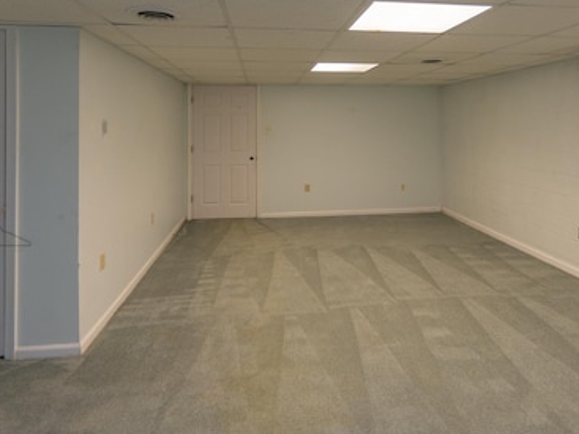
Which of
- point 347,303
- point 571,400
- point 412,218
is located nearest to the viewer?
point 571,400

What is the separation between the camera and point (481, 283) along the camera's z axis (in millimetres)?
4487

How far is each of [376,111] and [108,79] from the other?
4.97 m

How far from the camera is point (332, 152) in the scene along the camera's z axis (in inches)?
316

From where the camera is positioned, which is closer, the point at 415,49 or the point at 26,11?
the point at 26,11

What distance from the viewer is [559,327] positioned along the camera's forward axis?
3.45 meters

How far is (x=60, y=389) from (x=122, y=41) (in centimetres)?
228

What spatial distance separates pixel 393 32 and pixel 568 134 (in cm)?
228

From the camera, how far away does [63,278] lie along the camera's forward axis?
10.7ft

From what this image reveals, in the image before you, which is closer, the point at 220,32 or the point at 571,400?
the point at 571,400

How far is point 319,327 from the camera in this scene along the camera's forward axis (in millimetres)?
3568

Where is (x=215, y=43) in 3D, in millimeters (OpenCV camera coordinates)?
(-525, -1241, 3846)

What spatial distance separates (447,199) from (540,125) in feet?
9.47

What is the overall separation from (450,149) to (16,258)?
6.20 m

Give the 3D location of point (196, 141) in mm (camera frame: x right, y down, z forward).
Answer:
(-1347, -1105, 7861)

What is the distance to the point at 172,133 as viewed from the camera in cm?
658

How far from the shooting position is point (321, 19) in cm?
301

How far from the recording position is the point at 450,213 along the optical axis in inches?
309

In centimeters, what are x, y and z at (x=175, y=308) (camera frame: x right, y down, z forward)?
(-84, 68, 402)

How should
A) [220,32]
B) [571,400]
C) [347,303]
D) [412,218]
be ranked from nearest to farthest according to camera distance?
[571,400], [220,32], [347,303], [412,218]

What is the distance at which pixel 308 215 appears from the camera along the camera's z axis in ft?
26.5

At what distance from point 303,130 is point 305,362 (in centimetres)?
534

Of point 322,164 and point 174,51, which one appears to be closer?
point 174,51
